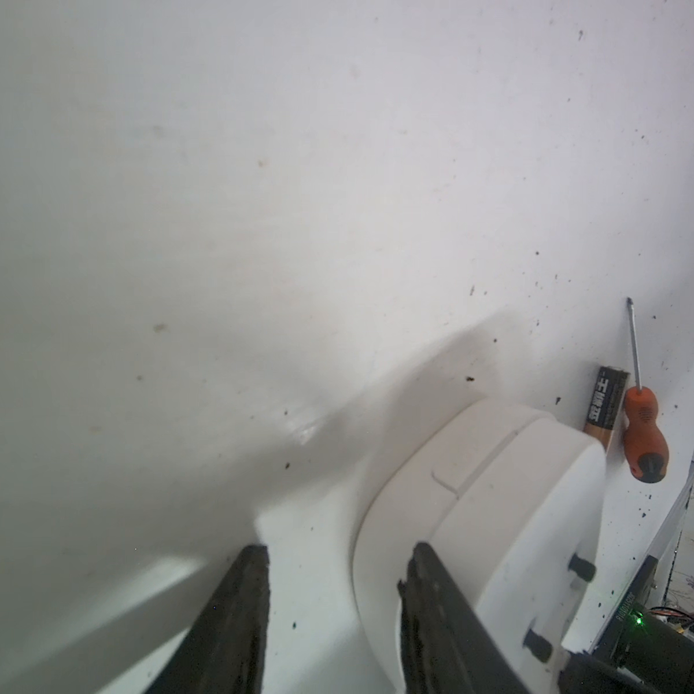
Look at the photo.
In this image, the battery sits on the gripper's right.
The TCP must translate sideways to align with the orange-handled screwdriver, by 21.9cm right.
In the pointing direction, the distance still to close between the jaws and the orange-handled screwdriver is 15.6cm.
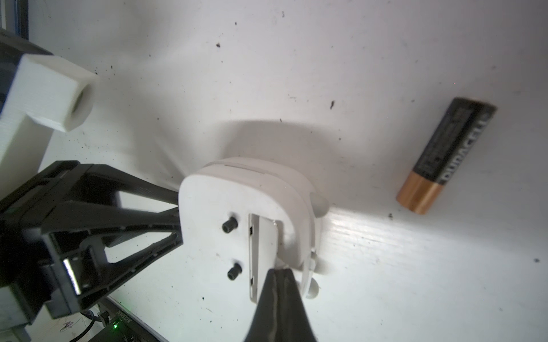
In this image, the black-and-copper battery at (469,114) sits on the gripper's right.
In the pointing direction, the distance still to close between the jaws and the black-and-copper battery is 1.1cm.
